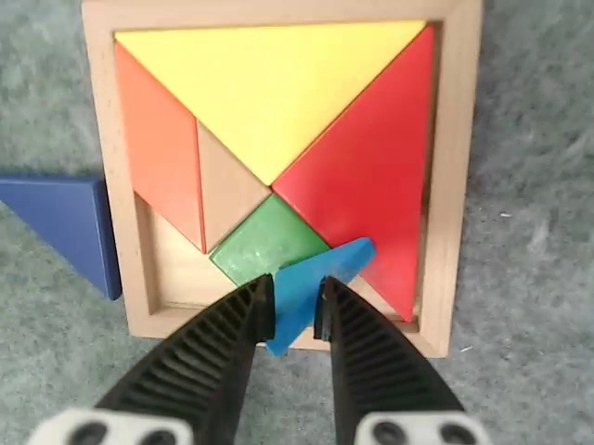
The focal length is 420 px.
> how far away is the surface at (342,189) from the camera in this shot
Tell me briefly.
Somewhere near 6 in.
> Find the distance between the green square at (267,247) and the camera. Tell me briefly.
6 in.
> How much distance separates the camera from the grey carpet at (520,306)? Answer in a sentence.
The depth is 6 in.
> Depth of the red triangle at (375,181) from the viewer? Tell me briefly.
Roughly 6 in from the viewpoint.
> Find which of the square wooden tray at (446,184) and the dark-blue triangle at (70,217) lies farther from the camera. Tell me briefly.
The dark-blue triangle.
